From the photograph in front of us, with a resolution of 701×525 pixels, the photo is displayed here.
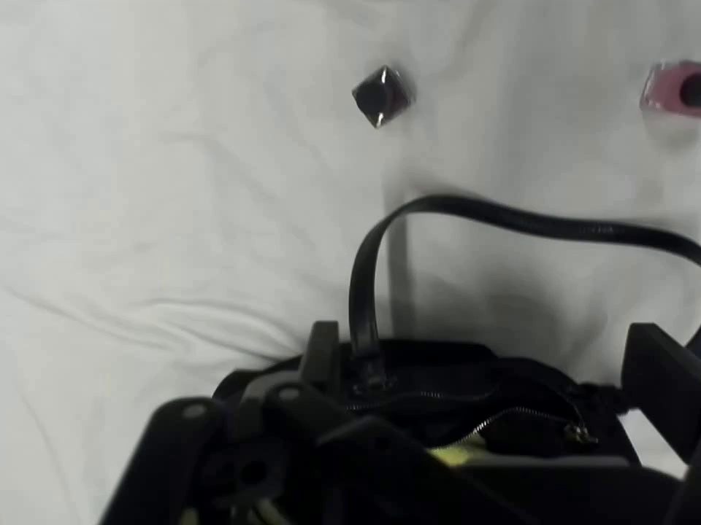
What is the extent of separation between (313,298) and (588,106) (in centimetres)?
23.4

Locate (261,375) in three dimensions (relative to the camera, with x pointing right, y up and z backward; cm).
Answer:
(-7.1, -9.0, -43.2)

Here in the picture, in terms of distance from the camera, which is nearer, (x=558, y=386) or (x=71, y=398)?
(x=558, y=386)

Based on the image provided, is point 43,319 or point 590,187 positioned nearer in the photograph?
point 590,187

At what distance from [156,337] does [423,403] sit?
0.758ft

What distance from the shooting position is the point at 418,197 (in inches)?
14.72

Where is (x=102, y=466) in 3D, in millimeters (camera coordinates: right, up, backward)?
(-223, -184, -498)

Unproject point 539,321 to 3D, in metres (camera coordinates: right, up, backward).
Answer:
(0.139, -0.043, -0.385)

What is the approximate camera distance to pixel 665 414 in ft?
0.441

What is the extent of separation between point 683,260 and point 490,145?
0.504 feet

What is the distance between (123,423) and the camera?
480 mm

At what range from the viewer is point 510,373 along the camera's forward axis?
1.103 ft

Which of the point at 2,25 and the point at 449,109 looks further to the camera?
the point at 2,25

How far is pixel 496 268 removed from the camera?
37.9 centimetres

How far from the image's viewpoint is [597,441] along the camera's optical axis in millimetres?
331

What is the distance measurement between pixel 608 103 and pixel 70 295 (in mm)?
428

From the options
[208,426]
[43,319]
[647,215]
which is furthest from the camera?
[43,319]

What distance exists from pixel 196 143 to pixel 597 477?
0.359 metres

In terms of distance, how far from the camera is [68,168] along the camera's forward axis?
0.417 metres

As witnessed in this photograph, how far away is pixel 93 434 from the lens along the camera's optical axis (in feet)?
1.606

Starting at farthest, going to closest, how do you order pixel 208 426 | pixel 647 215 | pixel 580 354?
pixel 580 354, pixel 647 215, pixel 208 426

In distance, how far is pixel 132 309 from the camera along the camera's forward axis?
0.443 meters

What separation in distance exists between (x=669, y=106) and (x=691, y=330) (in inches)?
6.46
